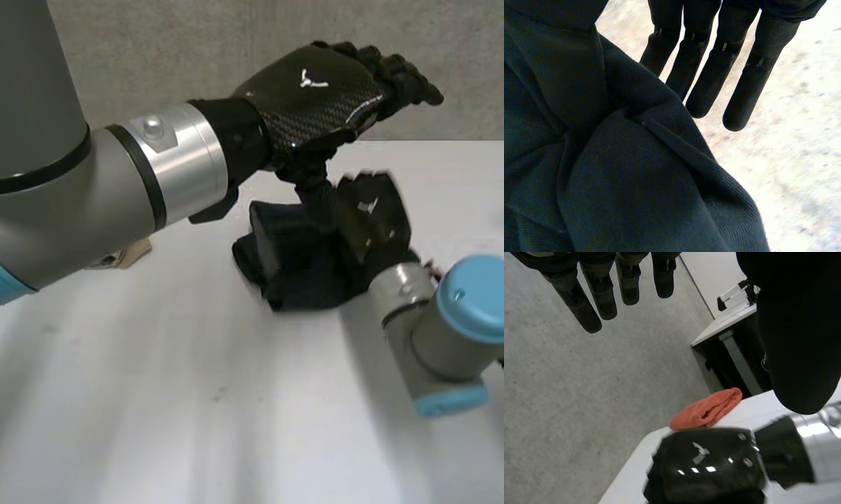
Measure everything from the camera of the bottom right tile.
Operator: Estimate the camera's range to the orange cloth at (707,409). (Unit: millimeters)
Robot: Close to 677mm.
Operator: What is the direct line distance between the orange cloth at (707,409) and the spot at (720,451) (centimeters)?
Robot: Close to 48.3cm.
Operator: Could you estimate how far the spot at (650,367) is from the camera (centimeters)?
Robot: Its depth is about 118.2cm.
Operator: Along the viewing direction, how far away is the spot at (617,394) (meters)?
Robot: Close to 0.907m.
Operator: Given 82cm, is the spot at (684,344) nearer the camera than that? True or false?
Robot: false
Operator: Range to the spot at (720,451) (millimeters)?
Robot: Roughly 199mm.
